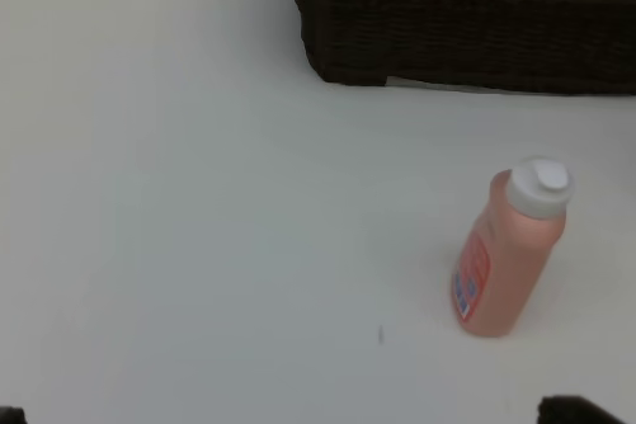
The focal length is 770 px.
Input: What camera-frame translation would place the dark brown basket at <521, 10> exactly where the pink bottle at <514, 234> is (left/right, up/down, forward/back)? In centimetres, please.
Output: left: 4.1, down: 13.2, back: 11.4
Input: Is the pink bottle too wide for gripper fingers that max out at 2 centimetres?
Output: yes
